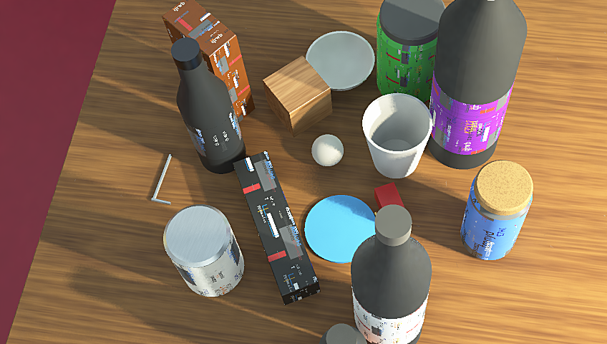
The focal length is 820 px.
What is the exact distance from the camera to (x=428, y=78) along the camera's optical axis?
999 mm

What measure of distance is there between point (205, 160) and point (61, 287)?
9.11 inches

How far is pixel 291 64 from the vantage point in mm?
1027

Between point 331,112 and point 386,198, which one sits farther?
point 331,112

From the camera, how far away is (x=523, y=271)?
0.947 meters

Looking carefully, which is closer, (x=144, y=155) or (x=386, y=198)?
(x=386, y=198)

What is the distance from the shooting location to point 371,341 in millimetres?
877

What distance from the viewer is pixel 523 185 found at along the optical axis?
0.838 metres

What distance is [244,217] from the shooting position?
100.6cm

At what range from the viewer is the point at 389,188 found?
980 mm

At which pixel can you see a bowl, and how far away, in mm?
(341, 59), 1092 mm

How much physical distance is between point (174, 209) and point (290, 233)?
163 mm

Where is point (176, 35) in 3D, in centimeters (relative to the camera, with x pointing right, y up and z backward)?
(-14.9, 16.0, -95.7)

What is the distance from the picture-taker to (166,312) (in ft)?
3.148

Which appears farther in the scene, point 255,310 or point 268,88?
point 268,88

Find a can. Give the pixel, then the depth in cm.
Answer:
(204,249), 87.2 cm

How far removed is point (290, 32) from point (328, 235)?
30.7cm

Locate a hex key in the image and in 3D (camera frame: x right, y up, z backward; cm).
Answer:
(159, 183), at (-18.2, -1.4, -103.2)

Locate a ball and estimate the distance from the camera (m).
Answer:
(327, 150), 0.995 m

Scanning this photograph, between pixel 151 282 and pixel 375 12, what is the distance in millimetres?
475

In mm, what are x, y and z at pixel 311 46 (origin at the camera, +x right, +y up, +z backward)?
(10, 166, -1077)
